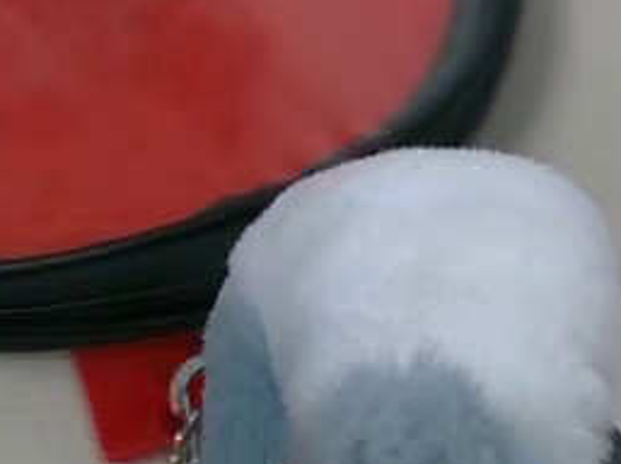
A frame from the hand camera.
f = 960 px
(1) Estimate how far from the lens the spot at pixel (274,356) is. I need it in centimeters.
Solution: That's 8.3 centimeters.
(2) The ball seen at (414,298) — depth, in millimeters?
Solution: Maybe 73 millimeters.
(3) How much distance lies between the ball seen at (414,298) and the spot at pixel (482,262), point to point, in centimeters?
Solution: About 0.8 centimeters.
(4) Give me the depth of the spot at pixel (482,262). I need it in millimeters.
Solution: The depth is 77 millimeters.
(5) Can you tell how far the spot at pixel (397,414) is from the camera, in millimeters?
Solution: The depth is 63 millimeters.
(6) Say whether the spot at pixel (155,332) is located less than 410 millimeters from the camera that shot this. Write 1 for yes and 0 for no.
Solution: 1
